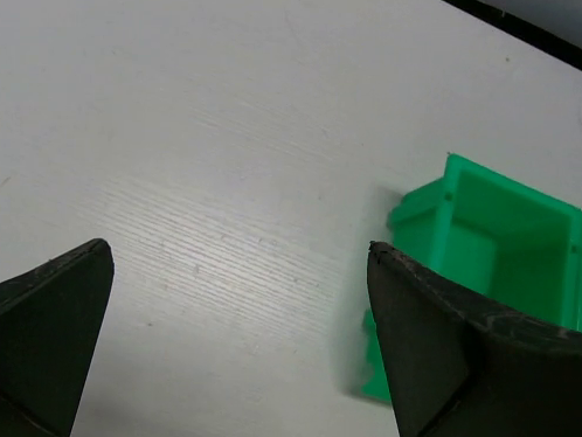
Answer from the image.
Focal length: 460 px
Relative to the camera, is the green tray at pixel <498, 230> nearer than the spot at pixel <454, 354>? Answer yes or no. no
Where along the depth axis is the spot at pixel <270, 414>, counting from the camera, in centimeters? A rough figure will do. 34 cm
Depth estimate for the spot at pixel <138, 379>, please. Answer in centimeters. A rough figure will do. 32 cm
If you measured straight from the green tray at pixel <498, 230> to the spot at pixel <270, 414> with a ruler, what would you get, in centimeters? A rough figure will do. 25 cm
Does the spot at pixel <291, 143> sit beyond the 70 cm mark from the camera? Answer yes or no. no
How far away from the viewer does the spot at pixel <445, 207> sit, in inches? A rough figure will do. 13 in
